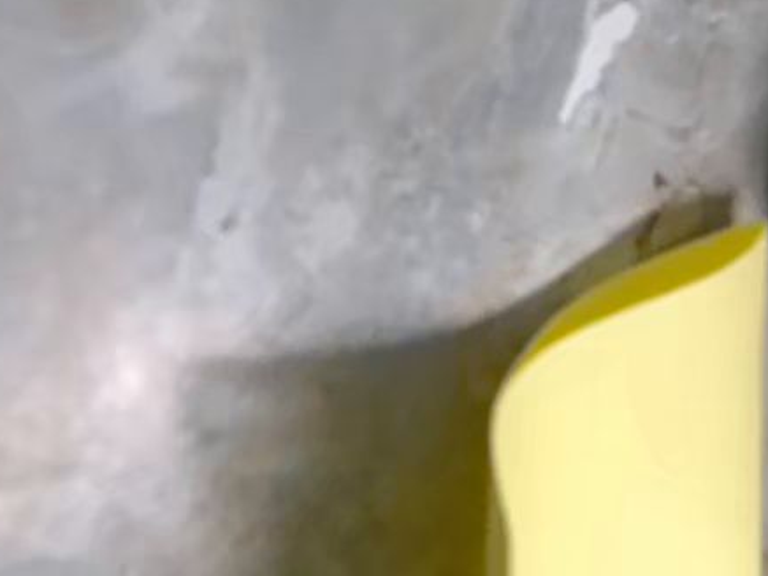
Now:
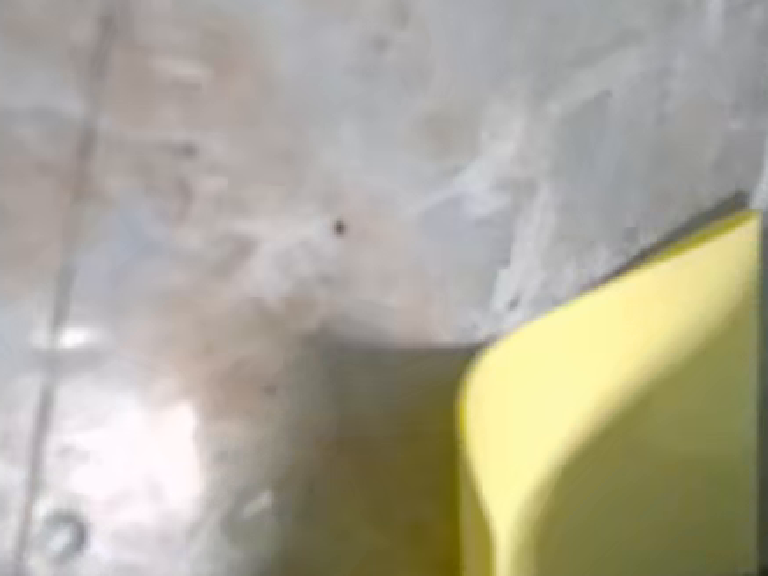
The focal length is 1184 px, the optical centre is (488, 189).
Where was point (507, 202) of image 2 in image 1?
[198, 92]
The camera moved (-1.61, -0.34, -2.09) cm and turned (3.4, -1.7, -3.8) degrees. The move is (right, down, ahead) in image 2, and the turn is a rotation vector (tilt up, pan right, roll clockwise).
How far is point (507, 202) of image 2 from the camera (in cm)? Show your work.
In image 1: (198, 92)
Lens distortion: small
Corrected for the turn = (198, 92) rotated by (-3.4, 1.7, 3.8) degrees = (241, 145)
Shift in x = 241 - 507 = -266 px
Pixels from centre = 241 - 488 = -247 px
Depth = (focal length · move right - pixels from centre · move ahead) / shift = (1184 · (-1.61) - (-247) · (-2.09)) / (-266) = (-1906.24 - 516.23) / (-266) = -2422.47 / (-266) = 9.1 cm
